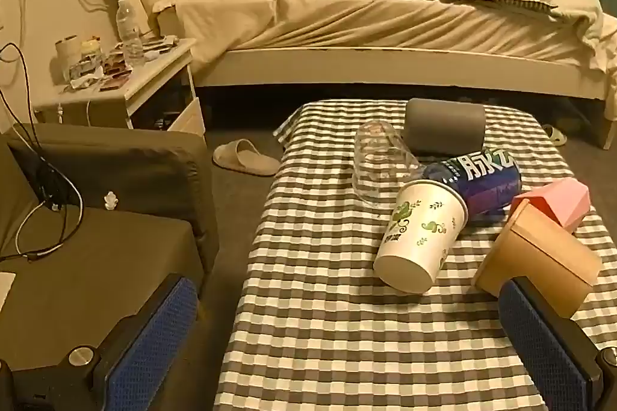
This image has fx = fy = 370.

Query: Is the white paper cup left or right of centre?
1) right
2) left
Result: 1)
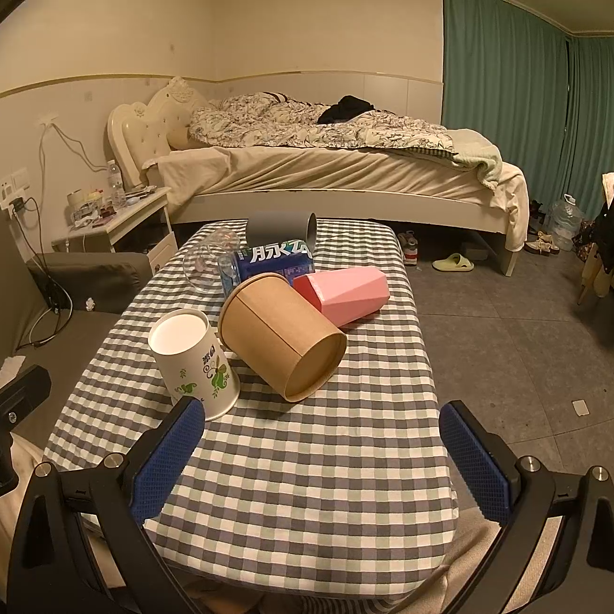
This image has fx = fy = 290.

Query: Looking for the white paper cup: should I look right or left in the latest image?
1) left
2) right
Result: 1)
